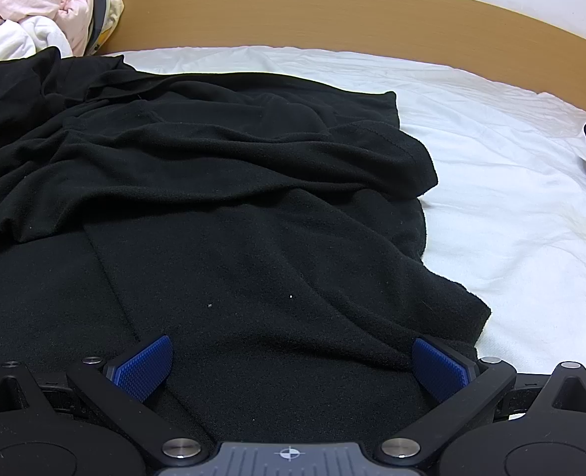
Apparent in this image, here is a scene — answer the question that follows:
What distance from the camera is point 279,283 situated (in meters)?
0.159

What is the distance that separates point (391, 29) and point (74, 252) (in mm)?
739

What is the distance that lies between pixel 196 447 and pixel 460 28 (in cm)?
85.8

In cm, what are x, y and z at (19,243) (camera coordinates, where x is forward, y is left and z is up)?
(18.3, 17.6, -0.1)

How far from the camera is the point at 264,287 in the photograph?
0.159 m

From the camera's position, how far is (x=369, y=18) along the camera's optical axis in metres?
0.651

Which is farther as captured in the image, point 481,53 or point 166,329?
point 481,53

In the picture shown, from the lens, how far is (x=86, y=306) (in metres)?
0.154

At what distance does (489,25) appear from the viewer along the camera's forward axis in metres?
0.620

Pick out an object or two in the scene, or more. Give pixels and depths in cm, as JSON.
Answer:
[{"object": "wooden headboard", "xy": [346, 9], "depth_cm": 64.5}]

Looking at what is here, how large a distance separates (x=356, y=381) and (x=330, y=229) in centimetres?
8.5

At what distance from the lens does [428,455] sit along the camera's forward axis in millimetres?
52

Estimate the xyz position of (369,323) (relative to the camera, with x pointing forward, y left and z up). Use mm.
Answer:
(140, -31, -34)

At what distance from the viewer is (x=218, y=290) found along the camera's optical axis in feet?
0.524

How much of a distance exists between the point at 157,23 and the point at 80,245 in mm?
717

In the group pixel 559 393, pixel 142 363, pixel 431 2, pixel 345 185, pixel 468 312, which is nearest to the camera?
pixel 559 393

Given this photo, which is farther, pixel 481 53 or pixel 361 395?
pixel 481 53

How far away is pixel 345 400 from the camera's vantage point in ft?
0.370
